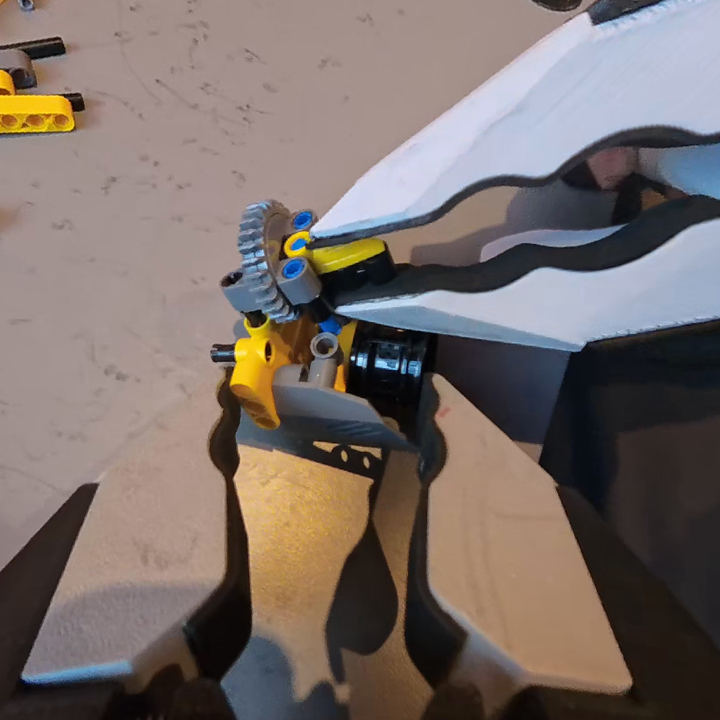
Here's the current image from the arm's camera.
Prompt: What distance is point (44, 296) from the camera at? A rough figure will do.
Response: 15 cm.

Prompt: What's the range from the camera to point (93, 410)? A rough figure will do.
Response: 14 cm.

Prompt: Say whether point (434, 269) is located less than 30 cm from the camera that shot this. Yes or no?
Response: Yes.

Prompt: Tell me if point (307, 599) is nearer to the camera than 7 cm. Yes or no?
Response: No.

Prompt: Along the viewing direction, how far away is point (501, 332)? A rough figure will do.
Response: 12 cm.

